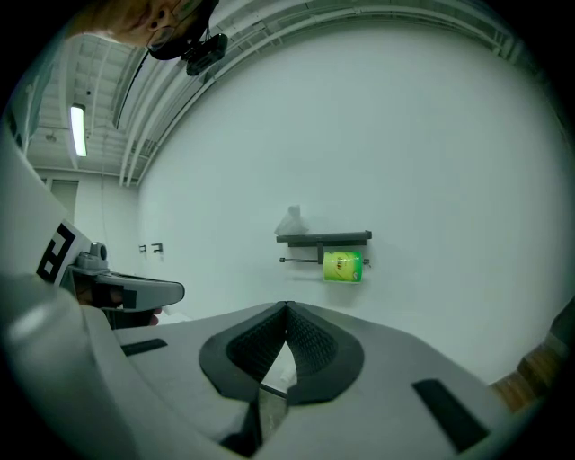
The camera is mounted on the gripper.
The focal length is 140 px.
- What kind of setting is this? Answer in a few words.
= An indoor room with plain pale walls
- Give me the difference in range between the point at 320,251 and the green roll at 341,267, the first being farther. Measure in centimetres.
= 6
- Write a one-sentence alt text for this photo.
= A fisheye view past a gripper's dark jaws shows a bright green and yellow roll hanging below a small dark shelf on a pale wall.
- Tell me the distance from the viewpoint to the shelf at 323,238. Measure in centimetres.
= 38
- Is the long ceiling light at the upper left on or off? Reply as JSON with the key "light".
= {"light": "on"}
